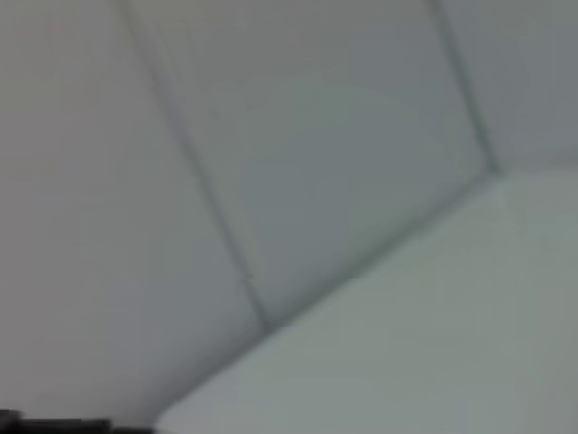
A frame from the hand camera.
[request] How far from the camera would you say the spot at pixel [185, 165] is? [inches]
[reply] 36.7 inches
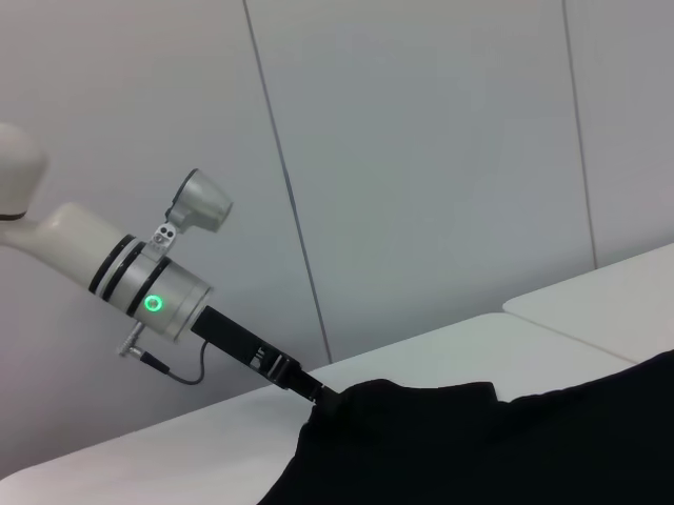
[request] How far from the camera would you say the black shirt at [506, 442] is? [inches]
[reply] 19.2 inches
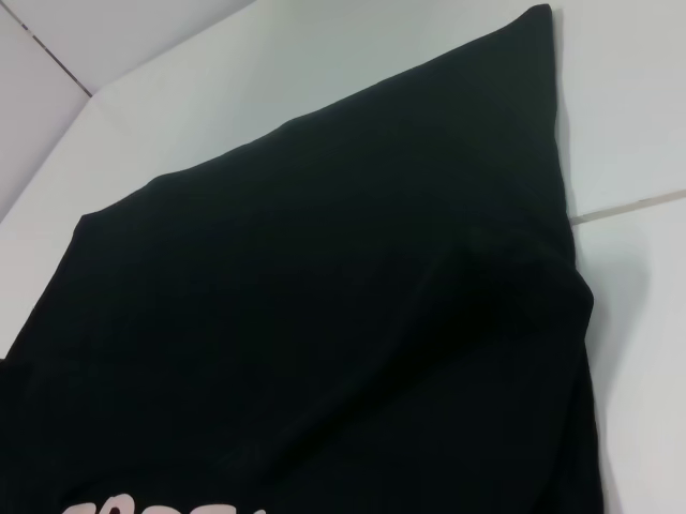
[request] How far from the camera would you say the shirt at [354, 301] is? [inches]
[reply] 15.4 inches
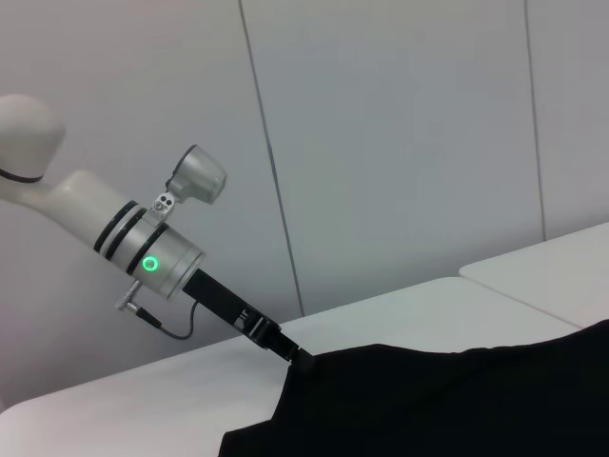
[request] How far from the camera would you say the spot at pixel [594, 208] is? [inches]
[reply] 36.2 inches
